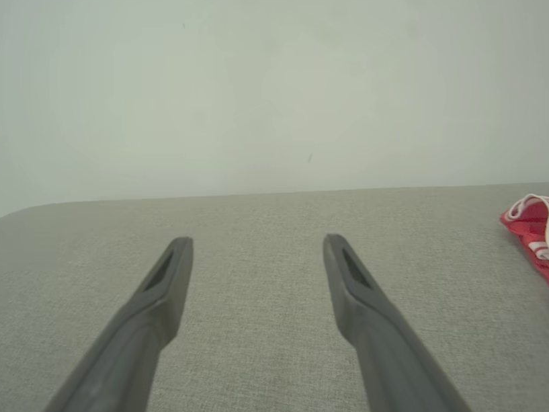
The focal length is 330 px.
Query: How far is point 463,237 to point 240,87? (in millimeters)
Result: 424 millimetres
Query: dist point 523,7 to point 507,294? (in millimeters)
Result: 415 millimetres
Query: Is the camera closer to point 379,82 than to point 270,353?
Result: no
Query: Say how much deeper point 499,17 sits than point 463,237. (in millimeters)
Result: 146 millimetres
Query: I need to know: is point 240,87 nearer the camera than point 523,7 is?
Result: no
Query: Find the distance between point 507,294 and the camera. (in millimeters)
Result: 240 millimetres
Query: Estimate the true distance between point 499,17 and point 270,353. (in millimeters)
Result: 524 millimetres
